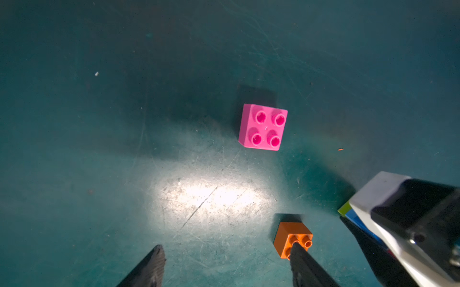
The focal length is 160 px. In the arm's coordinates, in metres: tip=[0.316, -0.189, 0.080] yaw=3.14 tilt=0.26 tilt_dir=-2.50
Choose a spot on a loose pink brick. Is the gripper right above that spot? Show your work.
Loose pink brick: at (263, 127)
Where the gripper would land: (214, 183)
Error right in the image ≈ 0.038 m
Error up in the image ≈ 0.052 m
Image right, in the arm's axes = (cos(yaw), sin(yaw)) = (cos(3.14), sin(3.14)) = (-1.000, 0.002)
Image up, in the arm's axes = (-sin(yaw), cos(yaw)) = (-0.002, -1.000)
Move = error right * image right + error up * image up = 0.038 * (-1.000, 0.002) + 0.052 * (-0.002, -1.000) = (-0.038, -0.052) m
Goal = tip + move = (0.316, -0.189) + (-0.038, -0.052) = (0.278, -0.241) m
Length of the move = sqrt((-0.038)^2 + (-0.052)^2) = 0.064 m
Lined up (within 0.02 m)? 0.064 >= 0.02, so no
